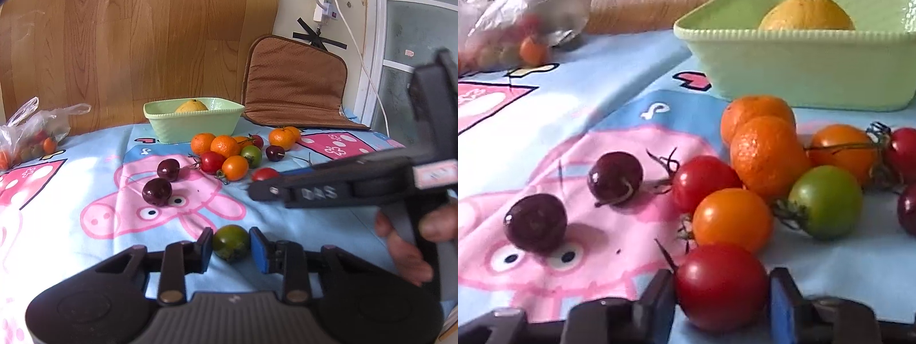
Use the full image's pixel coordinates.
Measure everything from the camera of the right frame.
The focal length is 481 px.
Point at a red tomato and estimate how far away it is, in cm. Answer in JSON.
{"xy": [721, 286], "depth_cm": 12.1}
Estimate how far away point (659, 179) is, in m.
0.220
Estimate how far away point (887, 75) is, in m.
0.241
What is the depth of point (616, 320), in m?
0.092
